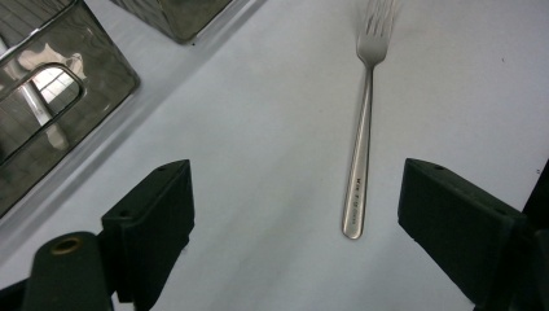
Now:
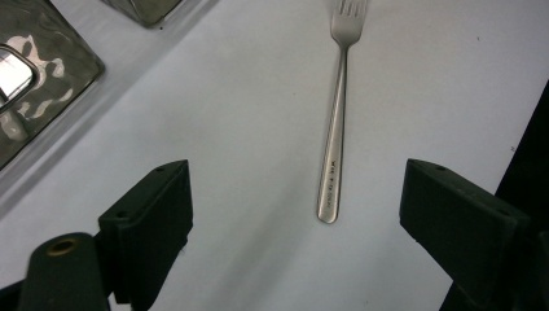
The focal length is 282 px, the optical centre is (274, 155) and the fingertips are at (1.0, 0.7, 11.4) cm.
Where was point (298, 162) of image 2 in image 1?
[323, 178]
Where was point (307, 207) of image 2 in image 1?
[331, 222]
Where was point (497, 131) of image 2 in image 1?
[523, 153]
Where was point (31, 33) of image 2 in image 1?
[81, 51]
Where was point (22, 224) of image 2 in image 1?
[62, 229]
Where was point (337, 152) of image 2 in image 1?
[362, 170]
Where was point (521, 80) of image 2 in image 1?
[547, 103]
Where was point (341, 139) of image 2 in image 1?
[366, 157]
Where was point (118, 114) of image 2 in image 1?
[152, 126]
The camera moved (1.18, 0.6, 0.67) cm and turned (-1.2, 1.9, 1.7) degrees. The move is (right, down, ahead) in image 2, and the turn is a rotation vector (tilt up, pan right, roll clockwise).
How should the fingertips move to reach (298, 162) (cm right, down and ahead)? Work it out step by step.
Same point in image 1: (323, 178)
Lens distortion: small
Without the rotation = (323, 178) rotated by (1.2, -1.9, -1.7) degrees = (314, 171)
Parallax in x = 314 − 298 = 16 px
Pixels from centre = 314 − 274 = 40 px
Depth = (focal length × move right − pixels from centre × move ahead) / parallax = (282 × 1.18 − 40 × 0.67) / 16 = (332.76 − 26.8) / 16 = 305.96 / 16 = 19.1 cm
Right of the camera = (x − centre x) × depth / focal length = (298 − 274) × 19.1 / 282 = 1.6 cm
Down from the camera = (y − centre y) × depth / focal length = (162 − 155) × 19.1 / 282 = 0.5 cm
From the fingertips = (right, down, depth) − fingertips = (1.6, 0.5, 19.1) − (1.0, 0.7, 11.4) = (0.6, -0.2, 7.7) cm
Would the fingertips close on that exact spot? no
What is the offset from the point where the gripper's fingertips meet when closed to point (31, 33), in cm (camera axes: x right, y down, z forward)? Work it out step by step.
Same point in image 1: (81, 51)
Lens distortion: small
Without the rotation = (81, 51) rotated by (1.2, -1.9, -1.7) degrees = (62, 48)
Parallax in x = 62 − 31 = 31 px
Pixels from centre = 62 − 274 = -212 px
Depth = (focal length × move right − pixels from centre × move ahead) / parallax = (282 × 1.18 − (-212) × 0.67) / 31 = (332.76 − (-142.04)) / 31 = 474.8 / 31 = 15.3 cm
Right of the camera = (x − centre x) × depth / focal length = (31 − 274) × 15.3 / 282 = -13.2 cm
Down from the camera = (y − centre y) × depth / focal length = (33 − 155) × 15.3 / 282 = -6.6 cm
From the fingertips = (right, down, depth) − fingertips = (-13.2, -6.6, 15.3) − (1.0, 0.7, 11.4) = (-14.2, -7.3, 3.9) cm
Would the fingertips close on that exact spot? no
